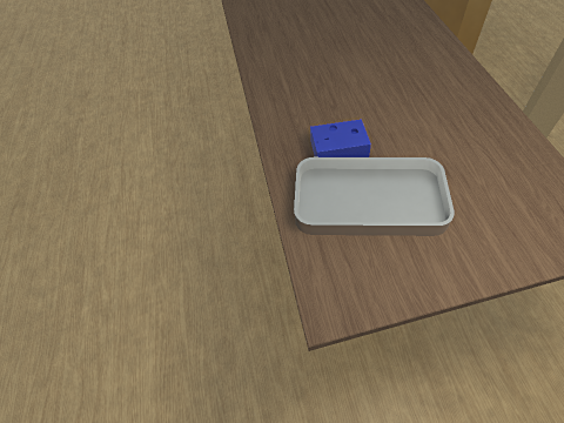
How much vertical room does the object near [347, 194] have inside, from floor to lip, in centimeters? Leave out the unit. 3.4
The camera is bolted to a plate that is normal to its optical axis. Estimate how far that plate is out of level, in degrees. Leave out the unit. 35
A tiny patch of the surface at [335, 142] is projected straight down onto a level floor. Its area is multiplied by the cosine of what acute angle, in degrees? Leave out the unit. 1
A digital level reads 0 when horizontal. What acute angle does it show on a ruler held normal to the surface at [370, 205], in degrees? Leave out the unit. 90
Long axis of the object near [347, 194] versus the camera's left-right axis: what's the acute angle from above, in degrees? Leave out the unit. 4
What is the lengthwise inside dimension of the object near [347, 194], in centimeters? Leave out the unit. 33.9
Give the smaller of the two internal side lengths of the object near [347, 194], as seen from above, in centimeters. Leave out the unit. 18.3
